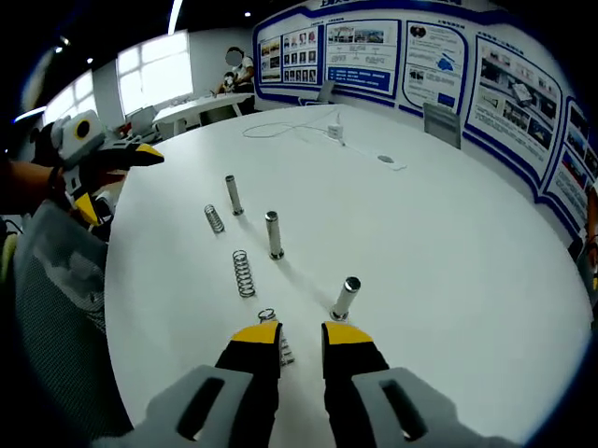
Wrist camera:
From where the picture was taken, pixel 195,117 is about three thousand two hundred eighty-seven millimetres away.
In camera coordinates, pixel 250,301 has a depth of one hundred seventy-six millimetres.
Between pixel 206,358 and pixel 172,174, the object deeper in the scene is pixel 172,174.
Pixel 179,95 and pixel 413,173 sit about four thousand seven hundred seventy-four millimetres from each other.
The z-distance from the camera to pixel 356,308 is one hundred seventy-two millimetres.
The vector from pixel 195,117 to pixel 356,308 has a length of four thousand six hundred seventy millimetres.
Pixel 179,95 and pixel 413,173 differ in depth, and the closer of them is pixel 413,173.
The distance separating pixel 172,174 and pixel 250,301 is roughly three hundred seventy-six millimetres.
